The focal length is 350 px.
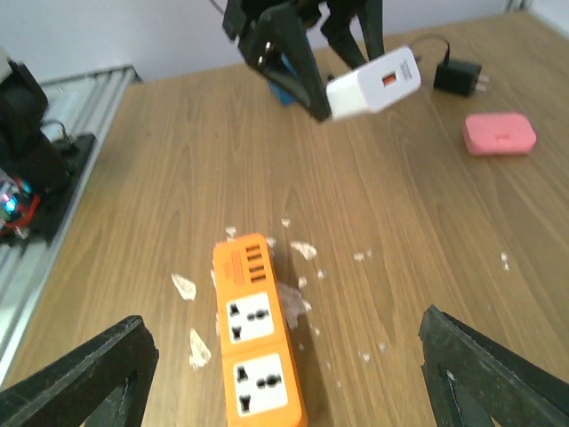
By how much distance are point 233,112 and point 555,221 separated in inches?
16.20

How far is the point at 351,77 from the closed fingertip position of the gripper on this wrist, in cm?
17.3

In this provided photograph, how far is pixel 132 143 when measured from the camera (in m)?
0.502

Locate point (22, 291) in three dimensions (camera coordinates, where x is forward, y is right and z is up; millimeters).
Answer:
(358, -274, -80)

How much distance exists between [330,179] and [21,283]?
0.350 meters

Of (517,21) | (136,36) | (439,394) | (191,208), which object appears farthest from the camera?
(136,36)

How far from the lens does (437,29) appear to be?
0.584 metres

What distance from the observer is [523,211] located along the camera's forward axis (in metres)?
0.328

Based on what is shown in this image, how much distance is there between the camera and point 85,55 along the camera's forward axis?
0.640m

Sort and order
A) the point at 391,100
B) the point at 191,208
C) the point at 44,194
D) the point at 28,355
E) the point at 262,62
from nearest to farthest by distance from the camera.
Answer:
the point at 391,100 → the point at 262,62 → the point at 28,355 → the point at 191,208 → the point at 44,194

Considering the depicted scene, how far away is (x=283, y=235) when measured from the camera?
35.3 centimetres

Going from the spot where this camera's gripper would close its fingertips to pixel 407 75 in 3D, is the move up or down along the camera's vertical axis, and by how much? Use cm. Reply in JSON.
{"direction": "up", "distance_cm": 12.4}

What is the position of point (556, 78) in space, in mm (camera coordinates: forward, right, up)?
(450, 353, 178)

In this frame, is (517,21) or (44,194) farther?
(517,21)

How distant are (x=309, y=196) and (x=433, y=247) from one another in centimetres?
13.6

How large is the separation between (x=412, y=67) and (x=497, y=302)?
19.5cm

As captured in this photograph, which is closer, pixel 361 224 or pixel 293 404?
pixel 293 404

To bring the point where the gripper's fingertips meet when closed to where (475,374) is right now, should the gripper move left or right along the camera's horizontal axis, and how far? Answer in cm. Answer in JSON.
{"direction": "right", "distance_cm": 3.8}

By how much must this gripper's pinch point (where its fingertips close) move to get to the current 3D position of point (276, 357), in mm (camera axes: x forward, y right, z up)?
(148, -7, -67)

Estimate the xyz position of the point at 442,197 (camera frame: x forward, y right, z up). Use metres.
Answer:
(0.353, 0.159, 0.017)

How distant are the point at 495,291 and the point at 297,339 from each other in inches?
6.58

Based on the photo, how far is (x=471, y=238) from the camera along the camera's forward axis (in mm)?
317

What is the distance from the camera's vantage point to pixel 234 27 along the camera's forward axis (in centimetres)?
24.6

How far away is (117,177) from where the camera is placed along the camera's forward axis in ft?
1.493

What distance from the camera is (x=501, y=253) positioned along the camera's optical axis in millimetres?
303

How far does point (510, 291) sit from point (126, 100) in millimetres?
606

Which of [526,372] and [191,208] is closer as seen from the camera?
[526,372]
